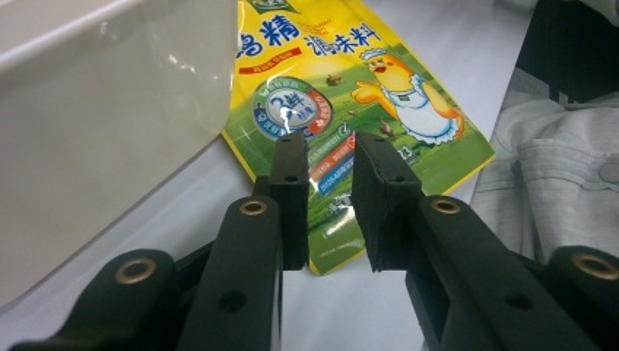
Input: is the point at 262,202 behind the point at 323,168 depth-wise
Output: No.
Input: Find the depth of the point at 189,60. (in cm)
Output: About 9.5 centimeters.
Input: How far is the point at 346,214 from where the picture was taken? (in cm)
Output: About 14.3 centimeters.
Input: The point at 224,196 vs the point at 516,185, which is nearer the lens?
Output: The point at 224,196.
